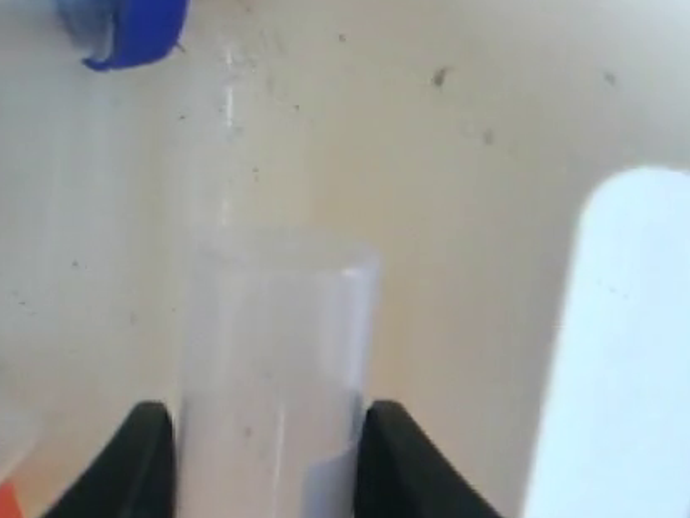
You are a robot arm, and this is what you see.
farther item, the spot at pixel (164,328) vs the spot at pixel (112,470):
the spot at pixel (164,328)
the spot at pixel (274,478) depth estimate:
128 mm
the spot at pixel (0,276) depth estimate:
165 mm
